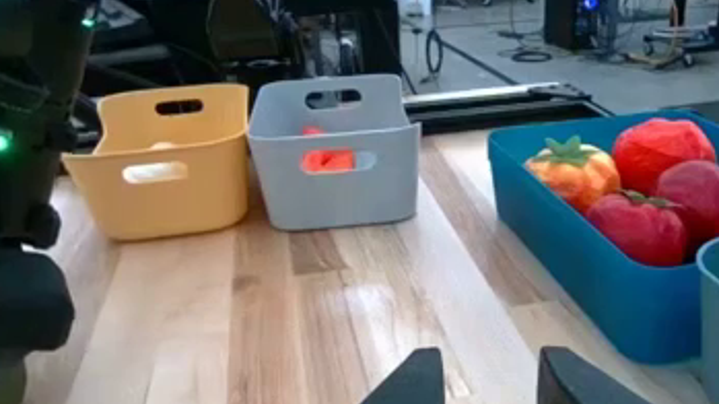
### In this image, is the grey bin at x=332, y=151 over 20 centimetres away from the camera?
Yes.

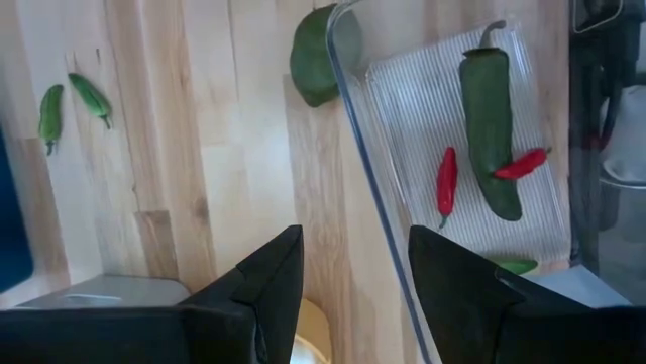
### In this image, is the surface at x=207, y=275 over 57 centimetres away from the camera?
No.

